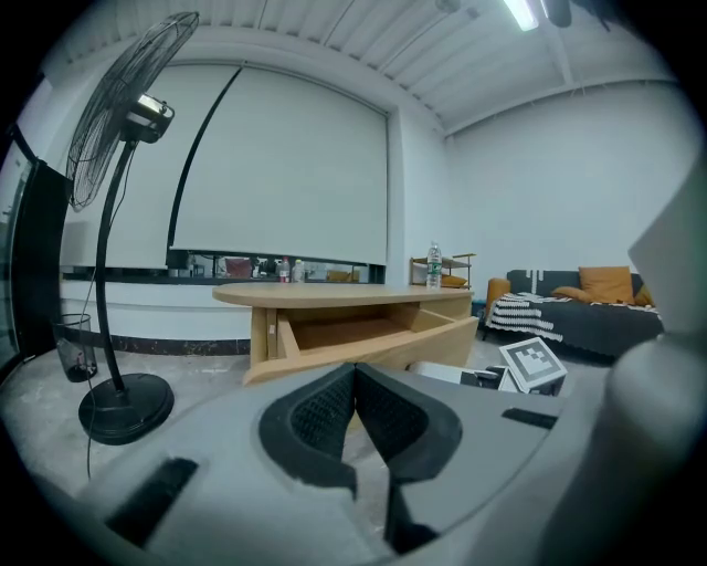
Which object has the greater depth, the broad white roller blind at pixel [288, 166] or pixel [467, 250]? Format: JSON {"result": "pixel [467, 250]"}
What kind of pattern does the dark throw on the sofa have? The dark throw has white stripes and white trim.
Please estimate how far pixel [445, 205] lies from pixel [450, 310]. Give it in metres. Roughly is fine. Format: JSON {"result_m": 1.9}
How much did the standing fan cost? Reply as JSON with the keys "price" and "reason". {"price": null, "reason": "I can't tell what the fan cost from what I can see."}
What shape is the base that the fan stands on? Round, like a disc
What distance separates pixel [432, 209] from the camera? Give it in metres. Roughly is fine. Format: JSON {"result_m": 1.7}
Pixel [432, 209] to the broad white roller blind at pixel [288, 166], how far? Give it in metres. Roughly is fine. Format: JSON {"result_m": 1.5}
